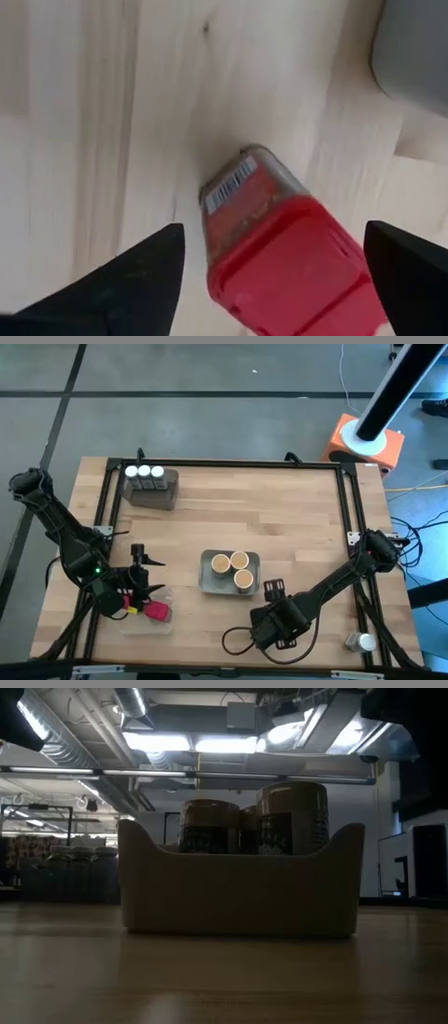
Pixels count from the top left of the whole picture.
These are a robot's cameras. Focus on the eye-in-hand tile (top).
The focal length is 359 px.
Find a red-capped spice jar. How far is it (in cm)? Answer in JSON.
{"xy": [285, 272], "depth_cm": 11.7}
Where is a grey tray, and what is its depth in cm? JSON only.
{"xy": [438, 65], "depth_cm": 12.4}
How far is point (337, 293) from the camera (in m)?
0.121
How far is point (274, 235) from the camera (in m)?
0.113
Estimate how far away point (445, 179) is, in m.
0.206
